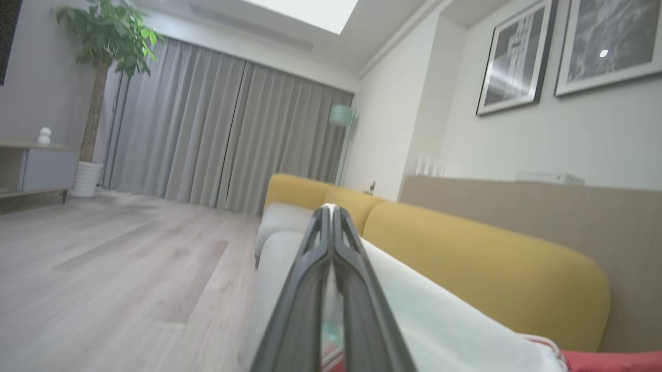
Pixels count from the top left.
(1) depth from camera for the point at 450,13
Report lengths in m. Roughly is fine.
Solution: 1.9
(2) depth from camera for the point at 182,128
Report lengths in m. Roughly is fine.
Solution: 3.2
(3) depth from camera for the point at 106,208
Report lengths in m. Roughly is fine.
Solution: 2.3
